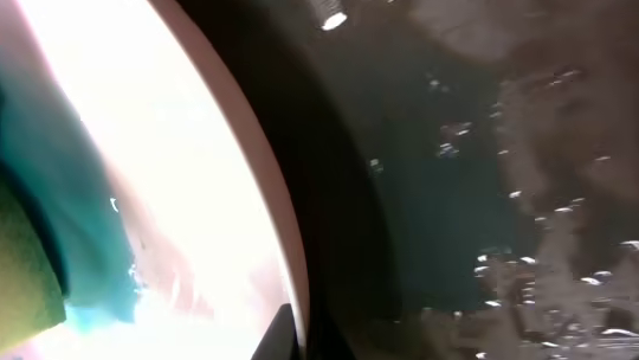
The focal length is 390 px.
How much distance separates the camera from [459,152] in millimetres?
71

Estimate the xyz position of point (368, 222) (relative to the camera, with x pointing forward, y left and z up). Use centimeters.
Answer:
(8.3, -1.0, -0.9)

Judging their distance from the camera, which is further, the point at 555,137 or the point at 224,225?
the point at 224,225

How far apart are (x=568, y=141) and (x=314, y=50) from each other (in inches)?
1.85

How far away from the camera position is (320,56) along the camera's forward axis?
7.4cm

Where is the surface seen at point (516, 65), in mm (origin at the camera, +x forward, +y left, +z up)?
(63, -32, 18)

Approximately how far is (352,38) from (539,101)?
3.3 cm

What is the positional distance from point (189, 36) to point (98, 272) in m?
0.089

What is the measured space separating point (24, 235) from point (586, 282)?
6.16 inches

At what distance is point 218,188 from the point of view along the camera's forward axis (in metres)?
0.087

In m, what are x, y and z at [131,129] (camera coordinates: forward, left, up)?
(0.093, 0.046, 0.012)

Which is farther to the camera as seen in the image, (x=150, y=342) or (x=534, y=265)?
(x=150, y=342)

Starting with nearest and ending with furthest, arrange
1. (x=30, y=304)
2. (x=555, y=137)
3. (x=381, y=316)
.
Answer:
1. (x=555, y=137)
2. (x=381, y=316)
3. (x=30, y=304)

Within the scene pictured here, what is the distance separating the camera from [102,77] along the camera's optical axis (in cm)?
9.0

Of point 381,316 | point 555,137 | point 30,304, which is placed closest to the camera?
point 555,137

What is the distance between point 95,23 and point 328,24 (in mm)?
54

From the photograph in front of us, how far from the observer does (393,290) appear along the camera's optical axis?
87mm

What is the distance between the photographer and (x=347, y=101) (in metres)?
0.075

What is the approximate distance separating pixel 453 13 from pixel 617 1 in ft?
0.071

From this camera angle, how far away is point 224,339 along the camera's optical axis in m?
0.108

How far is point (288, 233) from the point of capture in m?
0.079

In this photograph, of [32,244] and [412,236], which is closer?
[412,236]

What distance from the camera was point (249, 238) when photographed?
0.089m
